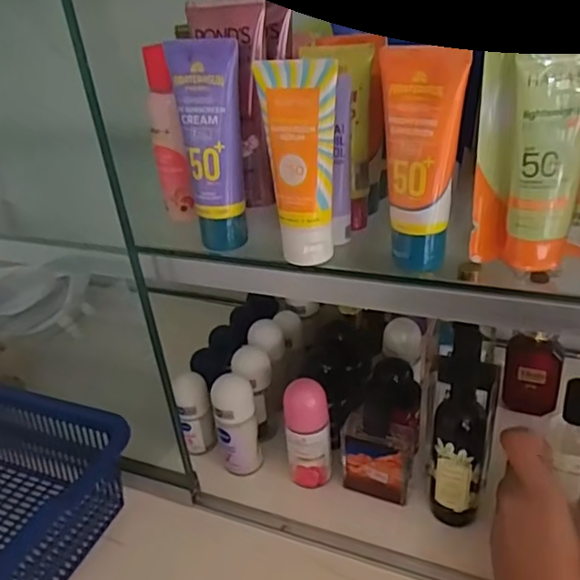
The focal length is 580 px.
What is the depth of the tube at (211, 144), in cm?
38.6
